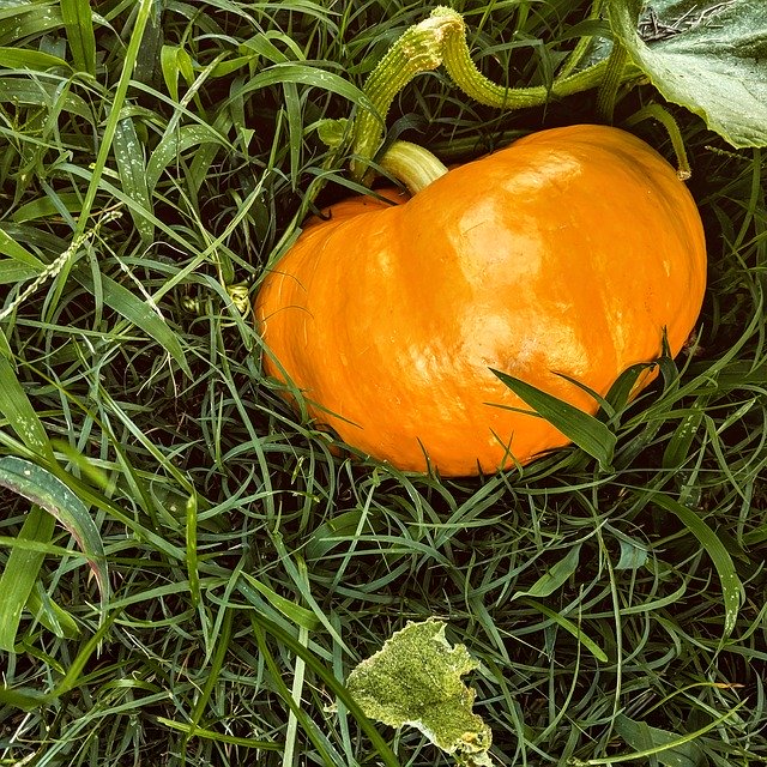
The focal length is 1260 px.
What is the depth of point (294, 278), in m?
0.782
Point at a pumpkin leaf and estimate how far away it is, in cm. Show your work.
Pixel: (423, 690)
Opposite edges: (381, 648), (490, 762)
Span in pixels = sqrt((490 - 381)^2 + (762 - 648)^2) = 158 px
Actual span ≈ 9.2 cm
Depth = focal length * actual span / span in pixels = 1260 * 9.2 / 158 = 73.4 cm
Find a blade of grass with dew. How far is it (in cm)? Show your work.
Pixel: (714, 555)
Opposite edges: (660, 493), (737, 617)
Span in pixels = sqrt((737 - 660)^2 + (617 - 493)^2) = 146 px
Actual span ≈ 8.8 cm
Depth = focal length * actual span / span in pixels = 1260 * 8.8 / 146 = 75.9 cm
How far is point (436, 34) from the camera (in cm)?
70.6
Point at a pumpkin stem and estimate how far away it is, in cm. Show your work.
Pixel: (459, 68)
Opposite edges: (366, 95), (605, 61)
Span in pixels = sqrt((605 - 366)^2 + (95 - 61)^2) = 241 px
Actual span ≈ 14.5 cm
Depth = focal length * actual span / span in pixels = 1260 * 14.5 / 241 = 75.8 cm
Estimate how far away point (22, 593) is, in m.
0.734
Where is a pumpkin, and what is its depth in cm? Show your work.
Pixel: (485, 297)
Opposite edges: (281, 380), (698, 211)
Span in pixels = sqrt((698 - 281)^2 + (380 - 211)^2) = 450 px
Actual span ≈ 25.9 cm
Depth = focal length * actual span / span in pixels = 1260 * 25.9 / 450 = 72.5 cm
